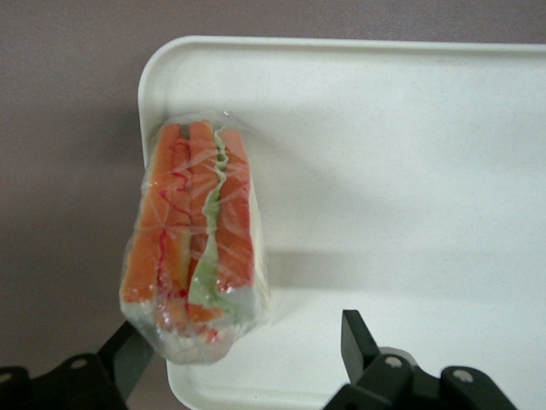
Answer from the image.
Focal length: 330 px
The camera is 19.8 cm above the table.
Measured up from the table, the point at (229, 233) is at 7.7 cm.
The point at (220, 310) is 9.7 cm above the table.
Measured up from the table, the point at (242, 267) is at 8.9 cm.
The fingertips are 6.3 cm off the table.
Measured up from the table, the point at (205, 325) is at 10.0 cm.
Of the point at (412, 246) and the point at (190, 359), the point at (412, 246) is lower.
